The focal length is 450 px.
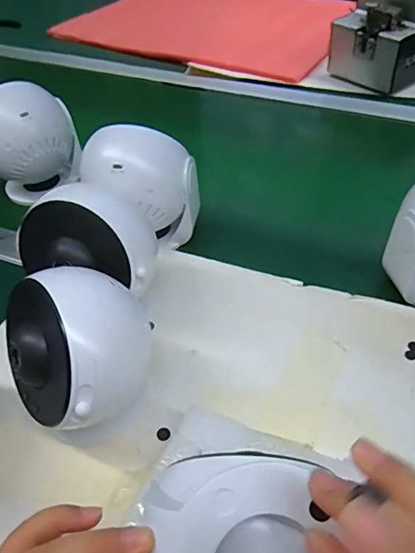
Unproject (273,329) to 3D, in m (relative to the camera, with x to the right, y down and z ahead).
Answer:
(0.059, 0.048, 0.401)

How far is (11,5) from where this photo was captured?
120.2 centimetres

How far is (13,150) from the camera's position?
497mm

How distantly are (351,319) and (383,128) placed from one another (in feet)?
2.86

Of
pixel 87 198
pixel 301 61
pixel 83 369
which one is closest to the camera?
pixel 83 369

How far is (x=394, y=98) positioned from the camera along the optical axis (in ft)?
2.26

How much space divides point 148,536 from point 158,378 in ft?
0.63

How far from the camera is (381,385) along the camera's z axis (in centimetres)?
35.3

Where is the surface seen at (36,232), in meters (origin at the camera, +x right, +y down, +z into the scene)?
(-0.130, -0.032, 0.353)

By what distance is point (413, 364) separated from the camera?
0.36 metres

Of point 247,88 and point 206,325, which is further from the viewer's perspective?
point 247,88

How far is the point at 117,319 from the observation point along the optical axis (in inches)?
11.37

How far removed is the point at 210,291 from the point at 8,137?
0.27m

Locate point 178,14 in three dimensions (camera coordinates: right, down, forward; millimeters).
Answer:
(-60, -558, 1031)

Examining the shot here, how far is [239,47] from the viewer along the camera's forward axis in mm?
879

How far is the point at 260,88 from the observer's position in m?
0.72

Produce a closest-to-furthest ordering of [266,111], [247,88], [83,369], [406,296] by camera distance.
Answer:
[83,369], [406,296], [247,88], [266,111]

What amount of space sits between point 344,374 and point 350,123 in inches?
36.03

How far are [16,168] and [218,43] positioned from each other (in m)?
0.57

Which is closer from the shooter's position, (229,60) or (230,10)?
(229,60)

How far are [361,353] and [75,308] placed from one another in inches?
9.31

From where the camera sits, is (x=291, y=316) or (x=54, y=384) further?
(x=291, y=316)

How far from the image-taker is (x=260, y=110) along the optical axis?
1137 mm
